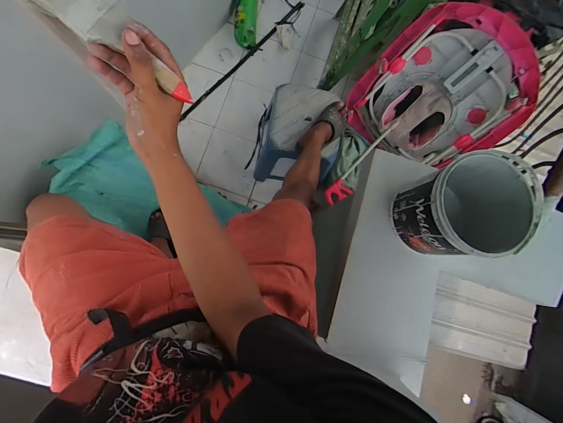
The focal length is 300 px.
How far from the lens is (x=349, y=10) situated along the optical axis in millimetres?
1536

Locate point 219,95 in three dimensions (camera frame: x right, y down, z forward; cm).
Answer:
(-33.3, -63.0, 161.3)

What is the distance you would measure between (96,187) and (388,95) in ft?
4.119

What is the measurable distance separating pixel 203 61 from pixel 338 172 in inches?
36.89

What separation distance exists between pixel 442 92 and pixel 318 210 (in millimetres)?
729

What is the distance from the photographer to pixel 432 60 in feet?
4.055

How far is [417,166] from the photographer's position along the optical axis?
2.259 ft

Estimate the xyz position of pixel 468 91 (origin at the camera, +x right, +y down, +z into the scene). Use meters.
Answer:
(0.765, -0.489, 1.217)

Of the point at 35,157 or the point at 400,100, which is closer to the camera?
the point at 35,157

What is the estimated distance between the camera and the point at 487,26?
1.072 m

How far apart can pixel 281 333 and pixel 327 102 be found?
3.372 ft

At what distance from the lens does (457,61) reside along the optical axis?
1188 mm

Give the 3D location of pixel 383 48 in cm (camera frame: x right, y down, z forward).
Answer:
(40.9, -65.1, 119.2)

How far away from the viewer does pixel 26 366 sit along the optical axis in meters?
0.565

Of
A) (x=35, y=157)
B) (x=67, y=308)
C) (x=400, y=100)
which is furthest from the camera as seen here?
(x=400, y=100)

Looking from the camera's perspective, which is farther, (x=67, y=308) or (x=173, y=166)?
(x=67, y=308)

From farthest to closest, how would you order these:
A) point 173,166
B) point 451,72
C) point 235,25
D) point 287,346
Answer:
point 235,25
point 451,72
point 173,166
point 287,346

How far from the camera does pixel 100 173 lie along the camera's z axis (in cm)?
102.7

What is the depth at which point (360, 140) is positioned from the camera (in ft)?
4.575

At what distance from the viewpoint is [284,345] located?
0.284m

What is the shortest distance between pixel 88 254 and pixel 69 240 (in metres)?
0.047

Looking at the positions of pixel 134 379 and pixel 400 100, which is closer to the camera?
pixel 134 379

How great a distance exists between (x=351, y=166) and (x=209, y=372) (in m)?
1.141
